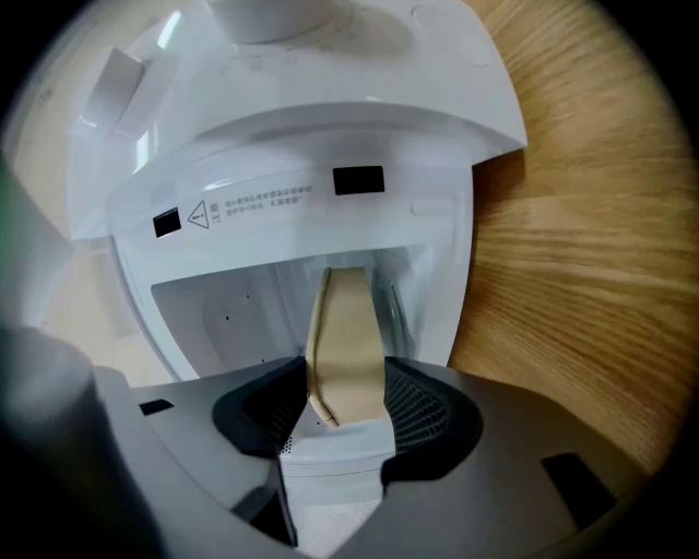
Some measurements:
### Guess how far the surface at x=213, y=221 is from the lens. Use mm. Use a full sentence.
From the viewpoint of this photo, the surface at x=213, y=221 is 65 millimetres away.

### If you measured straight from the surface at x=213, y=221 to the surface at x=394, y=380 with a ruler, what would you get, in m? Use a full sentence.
The vector from the surface at x=213, y=221 to the surface at x=394, y=380 has a length of 0.122 metres.

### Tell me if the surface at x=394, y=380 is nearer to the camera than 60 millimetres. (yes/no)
no

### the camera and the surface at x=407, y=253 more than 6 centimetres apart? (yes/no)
yes

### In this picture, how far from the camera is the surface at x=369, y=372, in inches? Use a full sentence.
Seen from the camera, the surface at x=369, y=372 lies at a depth of 3.5 inches.

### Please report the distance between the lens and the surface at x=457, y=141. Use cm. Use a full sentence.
Along the camera's viewing axis, the surface at x=457, y=141 is 6.2 centimetres out.

